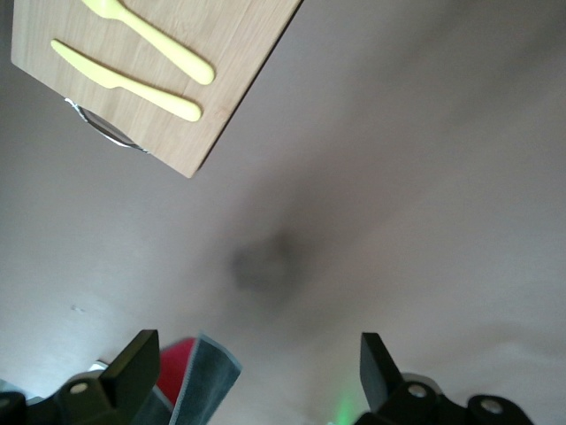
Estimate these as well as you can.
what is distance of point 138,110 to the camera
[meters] 0.392 m, roughly.
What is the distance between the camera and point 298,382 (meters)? Roughly 0.726 m.
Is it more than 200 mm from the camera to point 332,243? Yes
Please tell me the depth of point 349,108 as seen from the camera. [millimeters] 358 mm.
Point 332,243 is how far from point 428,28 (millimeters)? About 274 mm apart.
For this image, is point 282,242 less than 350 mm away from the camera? No
